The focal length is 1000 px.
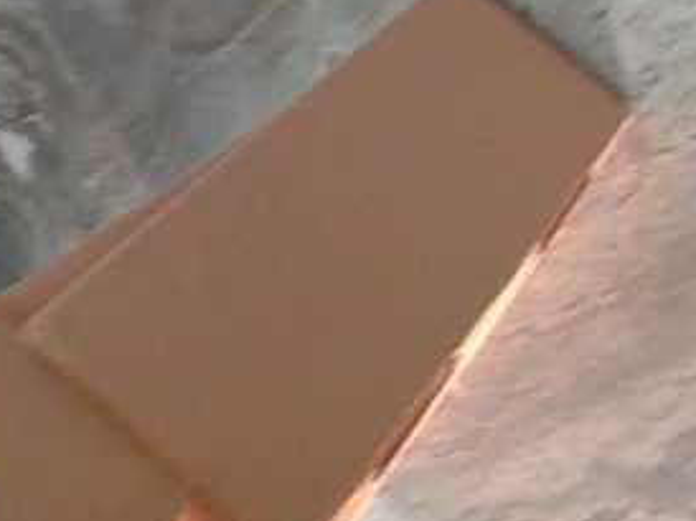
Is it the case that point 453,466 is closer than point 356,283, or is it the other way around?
point 356,283

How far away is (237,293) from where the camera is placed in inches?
4.87

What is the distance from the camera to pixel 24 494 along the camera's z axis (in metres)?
0.107

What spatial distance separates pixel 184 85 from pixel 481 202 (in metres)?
0.121

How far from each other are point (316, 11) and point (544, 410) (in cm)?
10.4

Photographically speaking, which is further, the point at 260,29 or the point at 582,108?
the point at 260,29

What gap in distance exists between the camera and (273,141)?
0.137 meters

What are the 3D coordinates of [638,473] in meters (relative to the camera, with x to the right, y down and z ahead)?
(0.064, 0.046, 0.225)

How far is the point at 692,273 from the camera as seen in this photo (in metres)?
0.183

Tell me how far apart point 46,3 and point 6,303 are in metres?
0.167

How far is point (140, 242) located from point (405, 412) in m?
0.038

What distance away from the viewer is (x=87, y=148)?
290mm

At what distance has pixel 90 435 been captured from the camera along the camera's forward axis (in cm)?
11.0

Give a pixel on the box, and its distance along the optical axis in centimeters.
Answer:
(308, 260), 12.9 centimeters

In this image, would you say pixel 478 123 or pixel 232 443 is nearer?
pixel 232 443

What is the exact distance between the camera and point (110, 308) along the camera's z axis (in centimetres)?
11.8

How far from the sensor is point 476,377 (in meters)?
0.240

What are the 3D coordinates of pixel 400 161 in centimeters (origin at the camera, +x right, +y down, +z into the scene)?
(0.7, -1.4, 14.3)
